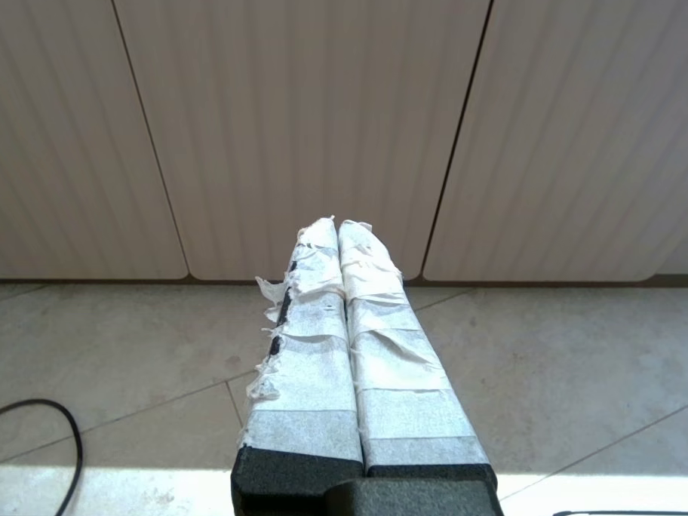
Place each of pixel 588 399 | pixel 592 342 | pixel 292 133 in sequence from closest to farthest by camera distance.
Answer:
pixel 292 133
pixel 588 399
pixel 592 342

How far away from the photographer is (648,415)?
0.837 meters

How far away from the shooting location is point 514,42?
1.999ft

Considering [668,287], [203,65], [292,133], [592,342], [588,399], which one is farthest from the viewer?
[668,287]

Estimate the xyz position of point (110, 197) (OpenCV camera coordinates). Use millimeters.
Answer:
(-369, -96, 748)

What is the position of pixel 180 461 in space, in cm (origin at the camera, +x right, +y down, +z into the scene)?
(-25.3, 31.4, 73.2)

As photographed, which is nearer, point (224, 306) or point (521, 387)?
point (521, 387)

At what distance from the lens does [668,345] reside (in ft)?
3.060

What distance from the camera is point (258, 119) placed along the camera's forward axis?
66.4 centimetres

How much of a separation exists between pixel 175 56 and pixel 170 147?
140 mm

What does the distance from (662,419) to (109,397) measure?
0.906 m

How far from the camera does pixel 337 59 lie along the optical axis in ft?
1.998

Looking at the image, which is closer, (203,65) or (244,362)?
(203,65)

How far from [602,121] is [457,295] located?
40.5 cm

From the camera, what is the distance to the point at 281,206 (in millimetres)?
787

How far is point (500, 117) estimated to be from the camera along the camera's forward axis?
27.01 inches

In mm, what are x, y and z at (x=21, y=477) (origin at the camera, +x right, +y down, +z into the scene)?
(-492, 335, 696)

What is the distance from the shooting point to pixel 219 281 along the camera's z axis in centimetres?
96.0

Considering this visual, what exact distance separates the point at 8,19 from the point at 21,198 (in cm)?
29.9

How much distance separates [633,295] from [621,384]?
8.56 inches

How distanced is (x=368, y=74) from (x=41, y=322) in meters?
0.747

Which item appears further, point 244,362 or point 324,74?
point 244,362

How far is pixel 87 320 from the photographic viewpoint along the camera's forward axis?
89.2 centimetres
